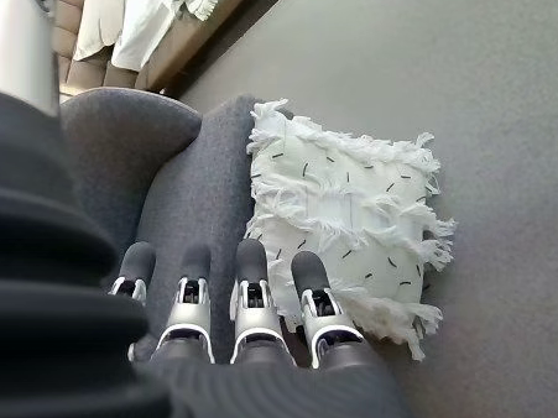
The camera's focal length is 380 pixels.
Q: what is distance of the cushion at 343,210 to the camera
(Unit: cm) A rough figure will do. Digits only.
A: 72
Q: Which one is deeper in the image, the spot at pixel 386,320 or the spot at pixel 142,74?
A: spot at pixel 142,74
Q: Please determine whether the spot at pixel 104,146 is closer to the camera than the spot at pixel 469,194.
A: nope
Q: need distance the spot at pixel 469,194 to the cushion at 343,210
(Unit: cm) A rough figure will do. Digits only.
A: 27
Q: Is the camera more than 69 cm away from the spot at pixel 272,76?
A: yep
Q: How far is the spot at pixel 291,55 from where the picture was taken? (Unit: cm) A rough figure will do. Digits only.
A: 139
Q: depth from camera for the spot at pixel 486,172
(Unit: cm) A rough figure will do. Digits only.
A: 80
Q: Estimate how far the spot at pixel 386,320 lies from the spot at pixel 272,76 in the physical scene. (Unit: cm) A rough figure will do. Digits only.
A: 101
